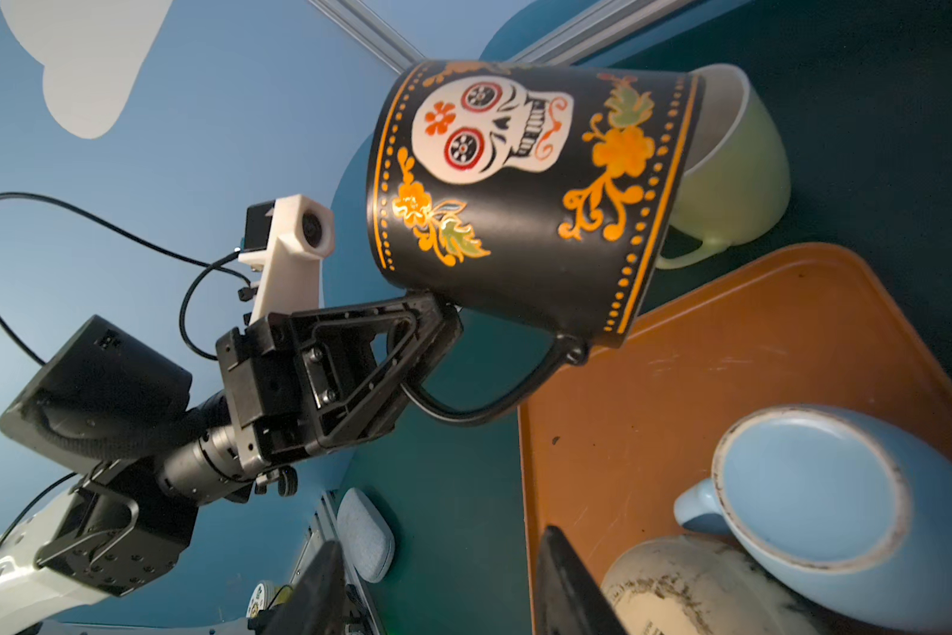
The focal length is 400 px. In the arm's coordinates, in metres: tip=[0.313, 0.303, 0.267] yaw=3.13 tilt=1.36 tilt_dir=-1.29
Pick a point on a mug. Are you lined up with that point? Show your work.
Mug: pixel (525, 186)
Going straight down, the gripper lands at: (734, 626)
Gap right in the picture ≈ 0.049 m (measured in the arm's xy plane; from this camera angle, the point appears left of the landing spot)
Gap up in the picture ≈ 0.101 m
Picture right, in the arm's axes = (cos(yaw), sin(yaw)) = (cos(3.13), sin(3.13)) = (-1.000, 0.012)
Picture up, in the arm's axes = (-sin(yaw), cos(yaw)) = (-0.012, -1.000)
Move = gap right · picture right + gap up · picture up = 0.049 · (-1.000, 0.012) + 0.101 · (-0.012, -1.000) = (-0.050, -0.100) m
New position = tip + move = (0.313, 0.303) + (-0.050, -0.100) = (0.263, 0.203) m
Distance to move = √((-0.050)² + (-0.100)²) = 0.112 m
Lined up (within 0.02 m)? 0.112 ≥ 0.02, so no
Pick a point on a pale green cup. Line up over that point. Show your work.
Pale green cup: pixel (736, 174)
Going straight down, the gripper lands at: (734, 626)
Gap right in the picture ≈ 0.104 m
Gap up in the picture ≈ 0.204 m
Picture right, in the arm's axes = (cos(yaw), sin(yaw)) = (cos(3.13), sin(3.13)) = (-1.000, 0.012)
Picture up, in the arm's axes = (-sin(yaw), cos(yaw)) = (-0.012, -1.000)
Move = gap right · picture right + gap up · picture up = 0.104 · (-1.000, 0.012) + 0.204 · (-0.012, -1.000) = (-0.106, -0.203) m
New position = tip + move = (0.313, 0.303) + (-0.106, -0.203) = (0.207, 0.100) m
Distance to move = √((-0.106)² + (-0.203)²) = 0.229 m
Lined up already (within 0.02 m)? 0.229 ≥ 0.02, so no
